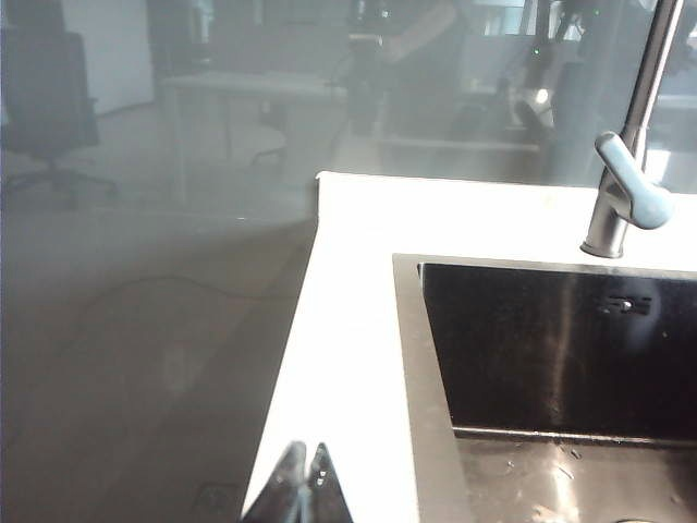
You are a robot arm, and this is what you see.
(1) Give me the depth of point (x=613, y=453).
Solution: The depth of point (x=613, y=453) is 55.2 cm.
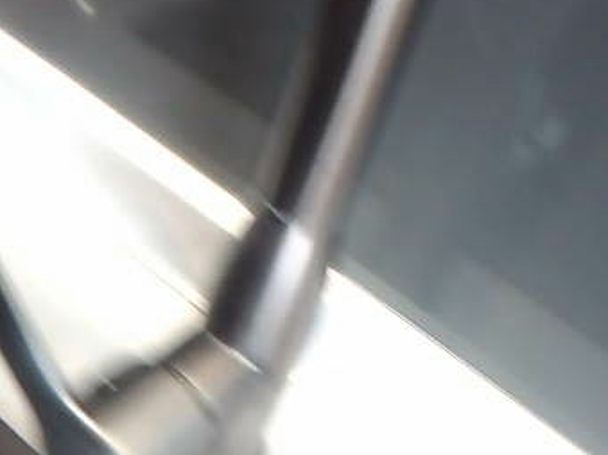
(2) Give me the depth of point (x=244, y=36).
Solution: The depth of point (x=244, y=36) is 31.0 cm.
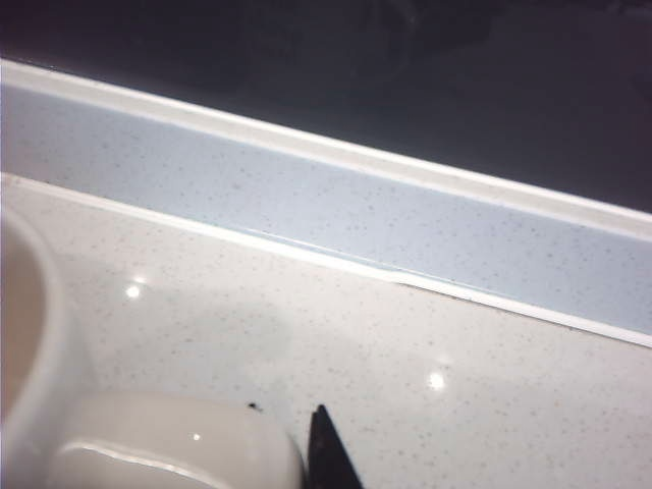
(3) Give me the depth of point (x=129, y=97).
Solution: The depth of point (x=129, y=97) is 20.3 cm.
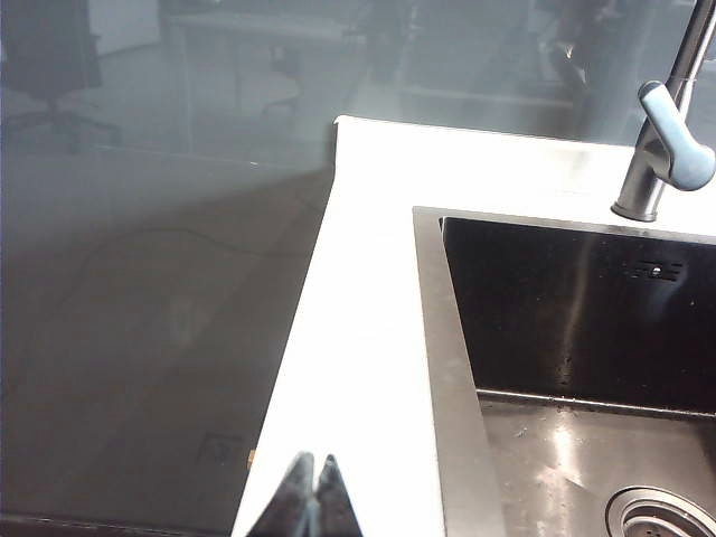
(4) Give me the depth of point (x=393, y=171).
Solution: The depth of point (x=393, y=171) is 60.4 cm.
